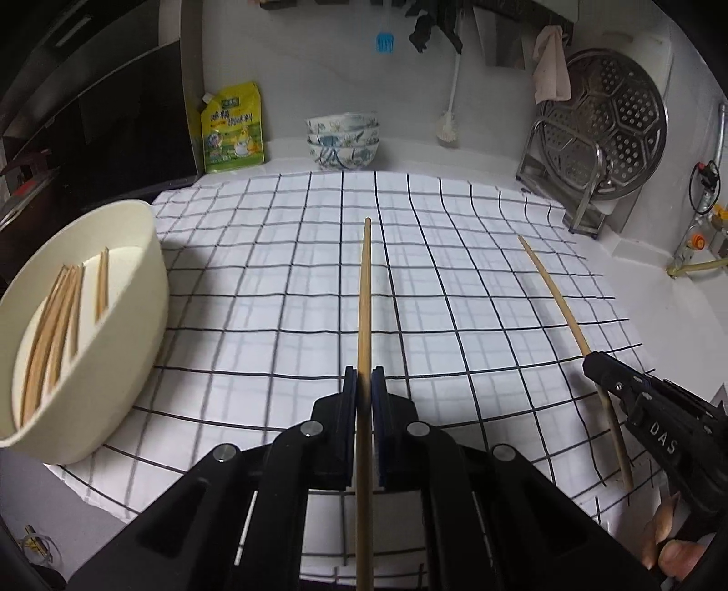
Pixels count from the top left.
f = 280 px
Please report the distance between the lens and point (324, 298).
(1) 17.6 in
(2) 9.1 in
Answer: 2
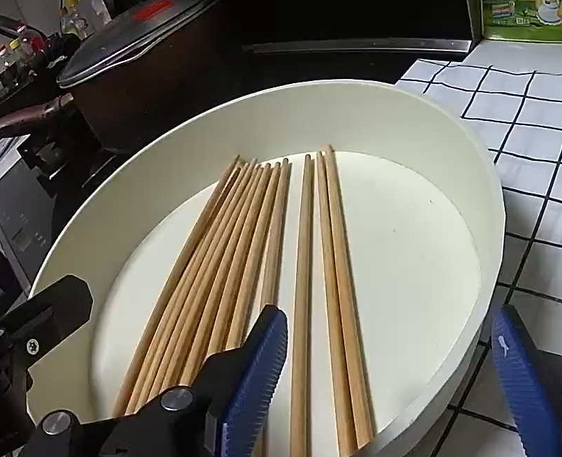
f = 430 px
Please report the distance between the lens and point (364, 179).
(1) 21.0 in
(2) 11.3 in
Answer: 2
